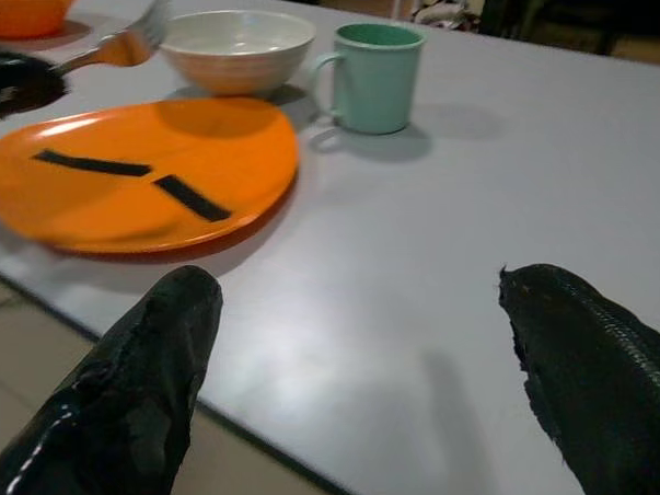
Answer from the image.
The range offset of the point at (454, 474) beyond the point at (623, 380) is 115 millimeters.
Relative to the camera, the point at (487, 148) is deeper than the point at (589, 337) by 315 millimeters.
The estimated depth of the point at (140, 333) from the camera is 70 millimeters.
